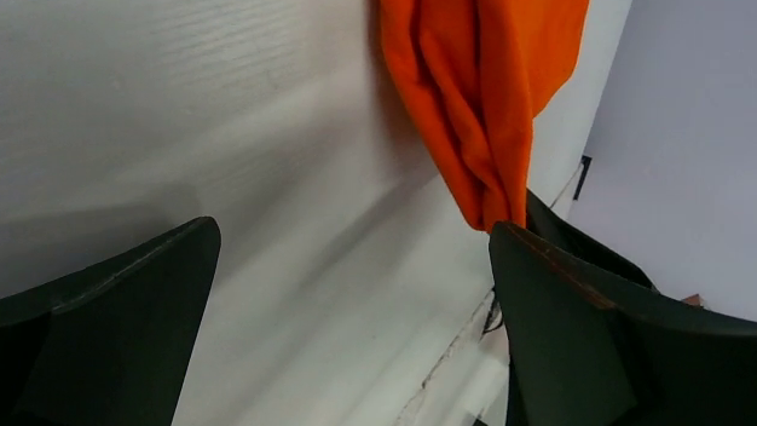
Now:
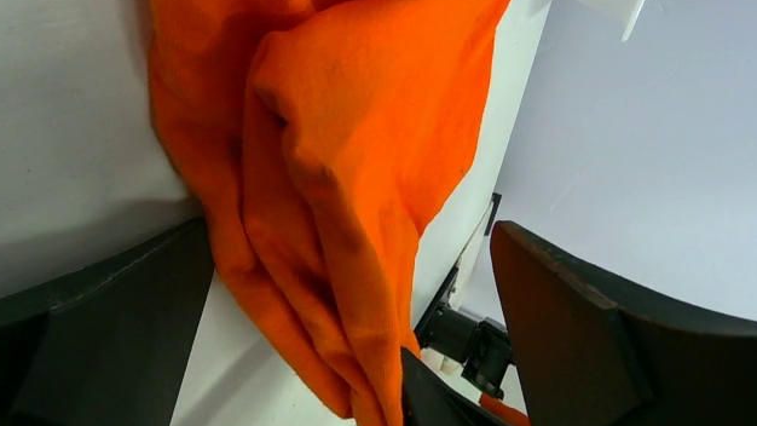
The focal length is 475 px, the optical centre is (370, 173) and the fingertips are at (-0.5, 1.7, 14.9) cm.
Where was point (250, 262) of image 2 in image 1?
[418, 73]
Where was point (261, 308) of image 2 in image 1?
[424, 114]
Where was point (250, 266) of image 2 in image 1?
[418, 78]
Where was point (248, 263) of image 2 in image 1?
[416, 75]
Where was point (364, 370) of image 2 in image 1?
[499, 173]
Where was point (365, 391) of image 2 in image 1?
[498, 190]
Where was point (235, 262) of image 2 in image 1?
[406, 72]
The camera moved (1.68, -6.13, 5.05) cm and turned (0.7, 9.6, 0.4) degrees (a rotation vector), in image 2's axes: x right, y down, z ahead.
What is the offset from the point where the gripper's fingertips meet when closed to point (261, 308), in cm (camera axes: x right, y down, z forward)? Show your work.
Same point in image 1: (424, 114)
Lens distortion: small
Without the rotation = (424, 114) rotated by (-0.7, -9.6, -0.4) degrees = (344, 120)
Disparity in y = 120 - 308 = -188 px
Pixels from centre = 120 - 173 = -53 px
Depth = (focal length * move down - pixels from centre * move ahead) / disparity = (475 * (-6.13) - (-53) * 5.05) / (-188) = (-2911.75 - (-267.65)) / (-188) = -2644.1 / (-188) = 14.1 cm
Right of the camera = (x - centre x) * depth / focal length = (261 - 370) * 14.1 / 475 = -3.2 cm
Down from the camera = (y - centre y) * depth / focal length = (308 - 173) * 14.1 / 475 = 4.0 cm
Offset = (right, down, depth) - fingertips = (-3.2, 4.0, 14.1) - (-0.5, 1.7, 14.9) = (-2.7, 2.3, -0.8) cm
Between the fingers? maybe
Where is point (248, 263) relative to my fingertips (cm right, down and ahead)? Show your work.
Same point in image 1: (416, 75)
Lens distortion: small
Without the rotation = (416, 75) rotated by (-0.7, -9.6, -0.4) degrees = (336, 81)
Disparity in y = 81 - 263 = -182 px
Pixels from centre = 81 - 173 = -92 px
Depth = (focal length * move down - pixels from centre * move ahead) / disparity = (475 * (-6.13) - (-92) * 5.05) / (-182) = (-2911.75 - (-464.6)) / (-182) = -2447.15 / (-182) = 13.4 cm
Right of the camera = (x - centre x) * depth / focal length = (248 - 370) * 13.4 / 475 = -3.4 cm
Down from the camera = (y - centre y) * depth / focal length = (263 - 173) * 13.4 / 475 = 2.5 cm
Offset = (right, down, depth) - fingertips = (-3.4, 2.5, 13.4) - (-0.5, 1.7, 14.9) = (-2.9, 0.8, -1.5) cm
Between the fingers? maybe
